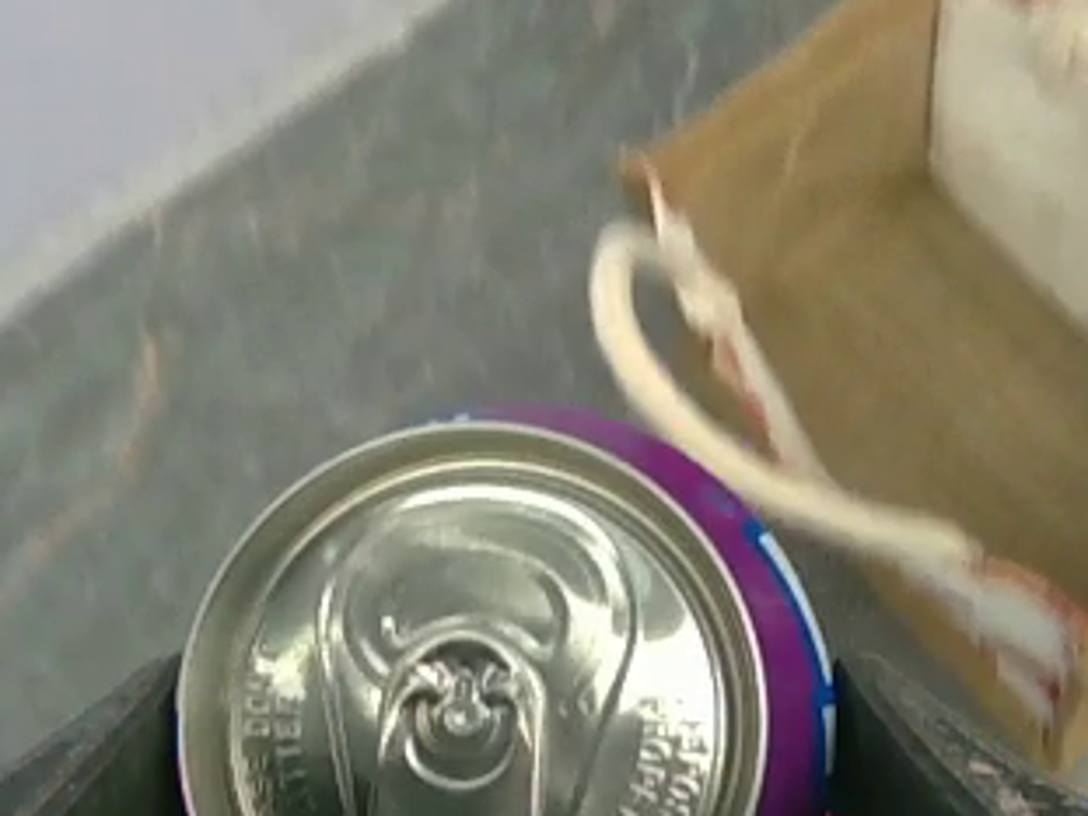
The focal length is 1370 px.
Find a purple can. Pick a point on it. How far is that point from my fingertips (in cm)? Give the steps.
Where the fingertips would meet: pixel (516, 678), depth ≈ 14.9 cm
Purple can: pixel (505, 712), depth ≈ 12.5 cm
Ahead = object depth − fingertip depth = 12.5 − 14.9 = -2.4 cm
Right of the fingertips ≈ -0.1 cm
Down from the fingertips ≈ 0.0 cm
Total distance = √(ahead² + right² + down²) = √((-2.4)² + (-0.1)² + 0.0²) = 2.4 cm
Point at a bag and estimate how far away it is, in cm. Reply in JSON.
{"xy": [1019, 243], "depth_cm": 52.6}
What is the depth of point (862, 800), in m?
0.127
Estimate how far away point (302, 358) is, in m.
0.611
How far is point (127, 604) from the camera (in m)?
0.594
